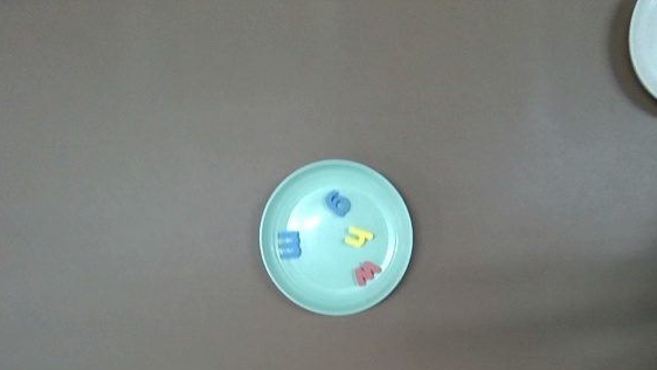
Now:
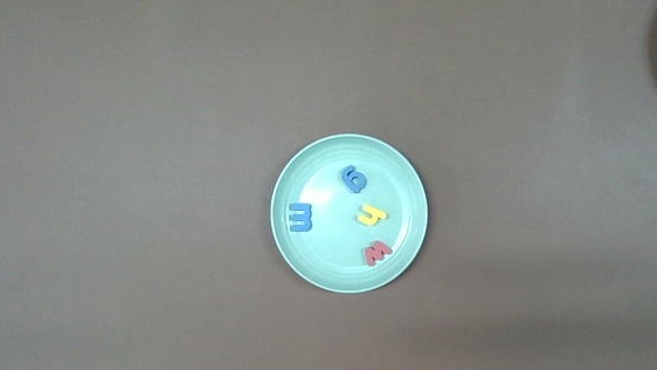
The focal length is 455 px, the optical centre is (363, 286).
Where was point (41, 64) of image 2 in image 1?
[29, 121]
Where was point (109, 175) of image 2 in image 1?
[100, 220]
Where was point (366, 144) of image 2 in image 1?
[347, 169]
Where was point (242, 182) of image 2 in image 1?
[230, 215]
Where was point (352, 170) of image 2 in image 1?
[335, 195]
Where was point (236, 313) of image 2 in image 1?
[234, 343]
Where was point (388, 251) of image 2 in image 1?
[378, 270]
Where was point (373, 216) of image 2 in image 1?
[360, 237]
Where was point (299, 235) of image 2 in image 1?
[290, 263]
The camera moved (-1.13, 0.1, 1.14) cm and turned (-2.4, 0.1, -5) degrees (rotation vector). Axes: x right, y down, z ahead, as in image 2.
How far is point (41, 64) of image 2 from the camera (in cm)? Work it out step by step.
Same point in image 1: (29, 121)
Lens distortion: small
With the camera's turn undone = (29, 121) rotated by (2.4, -0.1, 5) degrees = (39, 70)
Disparity in y = 70 - 64 = 6 px, too small to triangulate
Depth by eye ≈ 57.3 cm
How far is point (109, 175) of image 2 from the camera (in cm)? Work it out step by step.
Same point in image 1: (100, 220)
Lens distortion: small
With the camera's turn undone = (100, 220) rotated by (2.4, -0.1, 5) degrees = (104, 177)
Disparity in x = 104 - 109 = -5 px, too small to triangulate
Depth by eye ≈ 59.3 cm
